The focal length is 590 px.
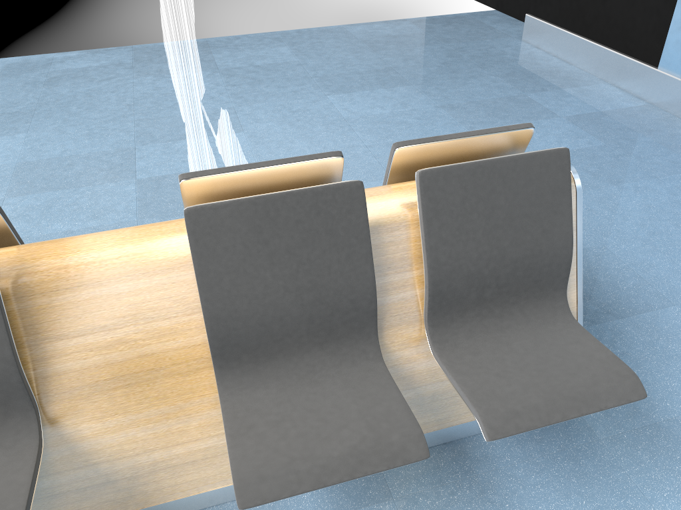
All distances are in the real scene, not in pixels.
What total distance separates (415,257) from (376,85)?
337cm

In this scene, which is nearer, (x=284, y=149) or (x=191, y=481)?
(x=191, y=481)

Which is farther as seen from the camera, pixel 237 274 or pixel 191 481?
pixel 191 481

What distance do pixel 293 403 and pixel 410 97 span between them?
3.47 metres

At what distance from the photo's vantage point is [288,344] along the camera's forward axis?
1703 millimetres

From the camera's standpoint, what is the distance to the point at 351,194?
163 centimetres

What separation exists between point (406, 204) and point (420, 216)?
0.08 m

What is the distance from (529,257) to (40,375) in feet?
4.72

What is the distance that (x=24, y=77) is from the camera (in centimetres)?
523

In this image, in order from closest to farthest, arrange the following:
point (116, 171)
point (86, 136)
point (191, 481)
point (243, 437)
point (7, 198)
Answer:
point (243, 437) < point (191, 481) < point (7, 198) < point (116, 171) < point (86, 136)

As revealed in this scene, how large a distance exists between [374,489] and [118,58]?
16.8ft

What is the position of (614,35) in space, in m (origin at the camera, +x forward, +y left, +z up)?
(5.15, -2.39, 1.92)

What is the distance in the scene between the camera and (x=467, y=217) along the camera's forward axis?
173 centimetres

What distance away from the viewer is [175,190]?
3465 millimetres

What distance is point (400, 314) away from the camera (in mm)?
1824

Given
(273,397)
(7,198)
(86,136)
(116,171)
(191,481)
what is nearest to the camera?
(273,397)

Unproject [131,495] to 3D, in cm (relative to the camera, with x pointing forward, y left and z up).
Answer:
(173, 61, -71)

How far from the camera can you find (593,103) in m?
4.43

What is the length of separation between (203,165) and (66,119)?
2342 millimetres

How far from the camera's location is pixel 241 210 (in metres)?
1.56

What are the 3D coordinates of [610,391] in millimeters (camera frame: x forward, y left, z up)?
(1629, -745, -378)

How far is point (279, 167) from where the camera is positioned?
1733 millimetres

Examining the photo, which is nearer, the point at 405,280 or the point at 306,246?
the point at 306,246
